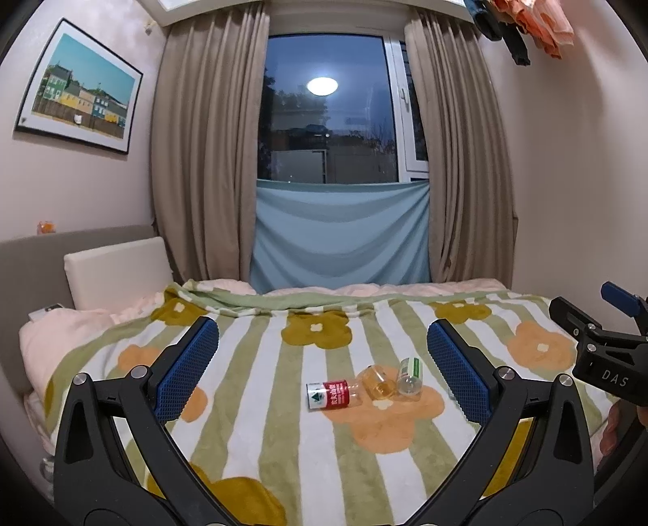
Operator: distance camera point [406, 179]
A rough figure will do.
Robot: around 139 cm
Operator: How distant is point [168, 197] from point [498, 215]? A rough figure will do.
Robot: around 188 cm
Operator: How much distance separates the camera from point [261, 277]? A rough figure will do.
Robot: around 139 cm
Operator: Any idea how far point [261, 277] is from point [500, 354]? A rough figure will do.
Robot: around 122 cm
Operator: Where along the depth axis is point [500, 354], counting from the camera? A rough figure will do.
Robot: around 55 cm
